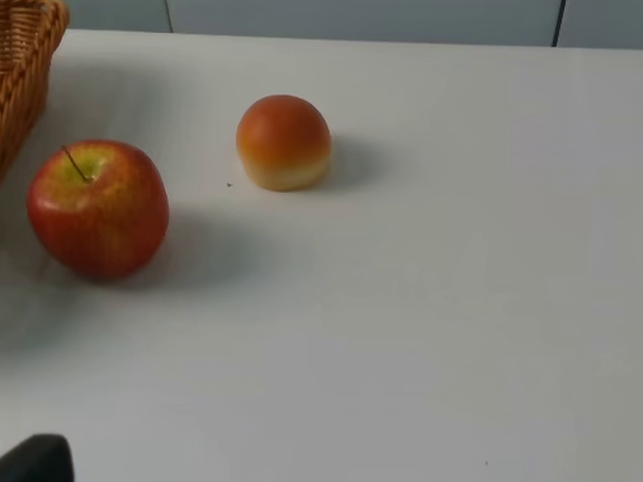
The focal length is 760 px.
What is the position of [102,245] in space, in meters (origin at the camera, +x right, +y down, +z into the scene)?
(-0.128, 0.003, 0.451)

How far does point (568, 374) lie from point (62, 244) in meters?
0.300

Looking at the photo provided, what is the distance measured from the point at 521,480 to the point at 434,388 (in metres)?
0.067

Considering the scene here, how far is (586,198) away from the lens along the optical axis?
526mm

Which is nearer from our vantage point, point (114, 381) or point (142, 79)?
point (114, 381)

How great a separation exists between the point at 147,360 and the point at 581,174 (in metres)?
0.324

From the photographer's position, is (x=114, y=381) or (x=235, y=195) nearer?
(x=114, y=381)

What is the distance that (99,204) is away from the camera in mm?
442

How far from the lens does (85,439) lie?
410 mm

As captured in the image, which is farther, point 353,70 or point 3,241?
point 353,70

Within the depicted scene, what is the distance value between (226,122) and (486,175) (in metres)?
0.204

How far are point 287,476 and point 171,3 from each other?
1.929 feet

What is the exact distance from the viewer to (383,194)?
0.536 m

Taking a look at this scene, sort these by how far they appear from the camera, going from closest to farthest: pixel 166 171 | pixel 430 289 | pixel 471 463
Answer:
pixel 471 463 < pixel 430 289 < pixel 166 171

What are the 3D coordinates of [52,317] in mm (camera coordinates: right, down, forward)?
(-162, 47, 469)

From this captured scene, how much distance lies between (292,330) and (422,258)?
10.1 centimetres

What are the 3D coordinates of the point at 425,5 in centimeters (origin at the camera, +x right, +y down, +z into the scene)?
(10.6, -24.0, 78.8)

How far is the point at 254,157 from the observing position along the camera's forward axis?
52.4cm

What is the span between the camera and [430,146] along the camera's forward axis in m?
0.570

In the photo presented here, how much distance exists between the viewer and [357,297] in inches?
18.58

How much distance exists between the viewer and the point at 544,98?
60.6 cm

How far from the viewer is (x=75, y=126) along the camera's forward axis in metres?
0.599

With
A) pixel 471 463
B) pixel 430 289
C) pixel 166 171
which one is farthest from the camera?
pixel 166 171
